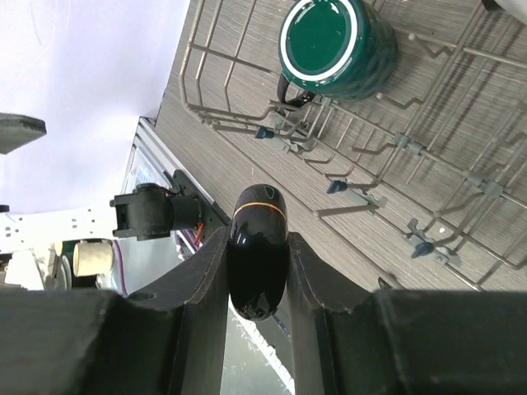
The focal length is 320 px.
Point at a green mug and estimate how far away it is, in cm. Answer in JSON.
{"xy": [333, 37], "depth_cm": 25.6}
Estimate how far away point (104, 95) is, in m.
0.684
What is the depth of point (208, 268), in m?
0.093
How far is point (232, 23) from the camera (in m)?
0.519
